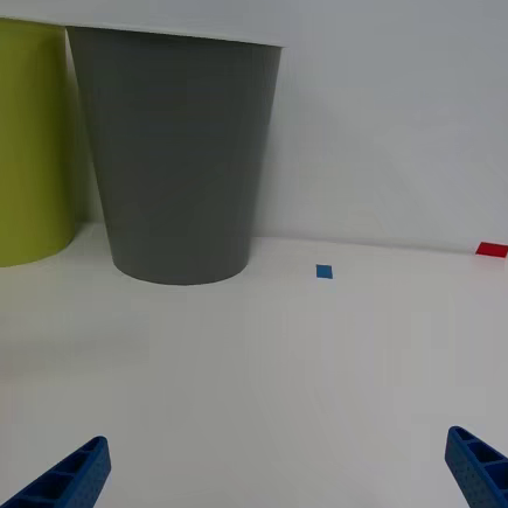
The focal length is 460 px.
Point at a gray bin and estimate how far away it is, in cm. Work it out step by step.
Pixel: (178, 150)
Opposite edges: (148, 279), (174, 35)
Span in pixels = sqrt((174 - 148)^2 + (279 - 35)^2) = 245 px
True span ≈ 22.4 cm
Distance = focal length * true span / span in pixels = 460 * 22.4 / 245 = 42.1 cm
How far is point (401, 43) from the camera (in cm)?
51.4
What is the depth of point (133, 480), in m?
0.261
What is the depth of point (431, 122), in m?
0.560
